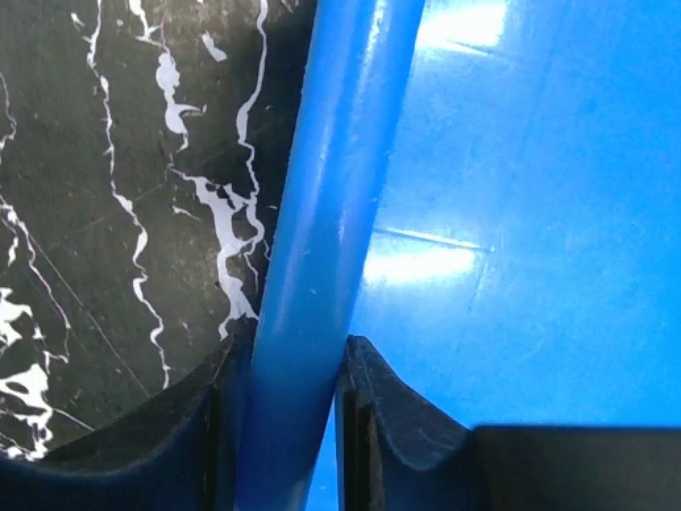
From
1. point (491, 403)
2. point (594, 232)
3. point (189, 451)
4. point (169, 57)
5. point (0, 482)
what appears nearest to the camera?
point (0, 482)

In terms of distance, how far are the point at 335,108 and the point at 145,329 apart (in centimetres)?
16.3

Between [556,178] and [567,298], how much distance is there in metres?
0.06

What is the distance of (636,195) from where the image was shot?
9.55 inches

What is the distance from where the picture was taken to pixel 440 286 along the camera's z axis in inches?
9.78

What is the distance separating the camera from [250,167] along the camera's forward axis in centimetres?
22.5

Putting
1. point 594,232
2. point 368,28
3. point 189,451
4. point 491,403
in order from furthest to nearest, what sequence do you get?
1. point 491,403
2. point 594,232
3. point 368,28
4. point 189,451

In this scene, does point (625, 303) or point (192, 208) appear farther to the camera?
point (625, 303)

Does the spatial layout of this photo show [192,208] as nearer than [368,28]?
No

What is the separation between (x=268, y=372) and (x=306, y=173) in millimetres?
43

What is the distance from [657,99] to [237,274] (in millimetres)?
181

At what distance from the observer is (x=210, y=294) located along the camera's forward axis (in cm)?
23.9

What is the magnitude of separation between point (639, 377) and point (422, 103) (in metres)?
0.17

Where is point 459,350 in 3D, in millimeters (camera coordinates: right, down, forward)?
(54, 44, 260)

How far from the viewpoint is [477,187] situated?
9.28 inches

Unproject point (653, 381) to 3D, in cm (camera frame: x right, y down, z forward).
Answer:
(15.3, 6.1, 27.9)

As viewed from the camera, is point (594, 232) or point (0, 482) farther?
point (594, 232)

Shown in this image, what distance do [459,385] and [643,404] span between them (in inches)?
3.81

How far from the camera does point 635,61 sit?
222 millimetres

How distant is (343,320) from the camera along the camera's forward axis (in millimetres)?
124

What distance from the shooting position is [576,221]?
0.804ft

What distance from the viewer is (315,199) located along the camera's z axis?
0.382ft

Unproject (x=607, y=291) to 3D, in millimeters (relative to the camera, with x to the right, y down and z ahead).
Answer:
(120, 16, 258)
